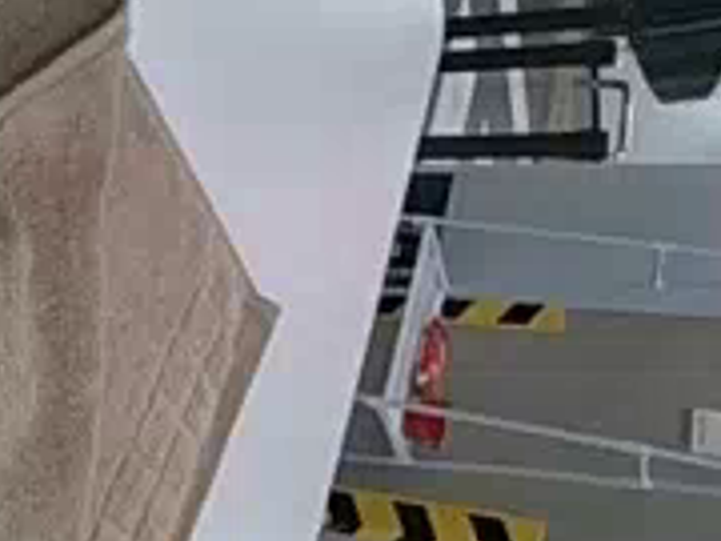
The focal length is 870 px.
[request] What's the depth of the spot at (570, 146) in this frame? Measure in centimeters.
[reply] 217.0 cm.
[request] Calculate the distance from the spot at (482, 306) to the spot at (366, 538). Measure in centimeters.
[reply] 72.5 cm.
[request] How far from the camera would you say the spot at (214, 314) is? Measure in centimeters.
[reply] 41.3 cm.
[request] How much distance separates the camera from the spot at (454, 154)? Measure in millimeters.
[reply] 2255 mm.
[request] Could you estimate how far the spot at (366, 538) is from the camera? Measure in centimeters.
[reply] 222.2 cm.
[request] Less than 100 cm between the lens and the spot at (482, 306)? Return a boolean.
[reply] False
